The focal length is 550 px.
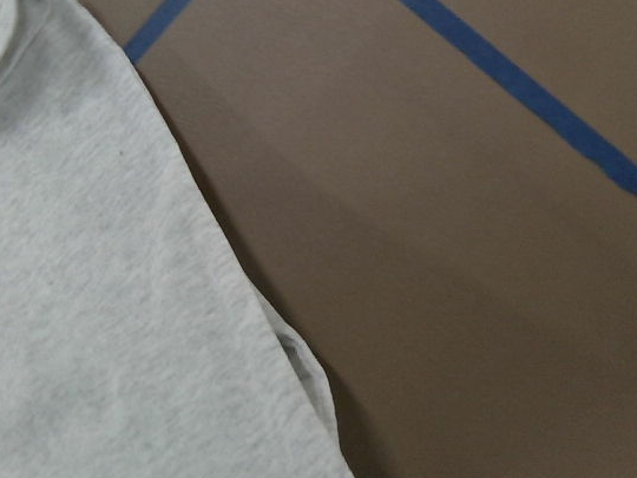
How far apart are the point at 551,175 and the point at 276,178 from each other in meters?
0.109

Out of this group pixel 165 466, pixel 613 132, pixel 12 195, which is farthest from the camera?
pixel 12 195

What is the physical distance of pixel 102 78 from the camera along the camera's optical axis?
0.245 meters

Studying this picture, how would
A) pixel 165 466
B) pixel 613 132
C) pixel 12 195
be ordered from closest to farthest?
pixel 613 132
pixel 165 466
pixel 12 195

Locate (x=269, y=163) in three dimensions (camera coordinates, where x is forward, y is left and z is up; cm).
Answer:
(23.0, 2.1, 3.2)

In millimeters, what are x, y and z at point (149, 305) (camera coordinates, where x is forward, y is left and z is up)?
(233, 72, -28)

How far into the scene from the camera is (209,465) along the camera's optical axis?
0.223 metres

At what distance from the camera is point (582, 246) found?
0.207 meters

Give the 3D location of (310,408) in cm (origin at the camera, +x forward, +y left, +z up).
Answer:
(20.3, 0.3, -6.3)

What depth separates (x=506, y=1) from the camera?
21.6 centimetres

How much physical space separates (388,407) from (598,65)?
0.155 metres

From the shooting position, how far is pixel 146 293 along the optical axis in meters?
0.233

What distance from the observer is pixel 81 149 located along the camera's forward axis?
245 millimetres

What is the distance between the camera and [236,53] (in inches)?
9.26

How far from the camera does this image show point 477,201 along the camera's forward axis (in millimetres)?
214

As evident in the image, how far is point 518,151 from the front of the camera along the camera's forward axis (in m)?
0.213

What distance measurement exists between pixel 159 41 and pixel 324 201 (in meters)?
0.105

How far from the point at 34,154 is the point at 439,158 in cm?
18.2

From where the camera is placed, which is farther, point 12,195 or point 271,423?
point 12,195

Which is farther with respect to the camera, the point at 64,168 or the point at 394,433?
the point at 64,168

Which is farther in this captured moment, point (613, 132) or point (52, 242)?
point (52, 242)

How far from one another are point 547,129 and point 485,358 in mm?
92

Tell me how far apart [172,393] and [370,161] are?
0.126 metres
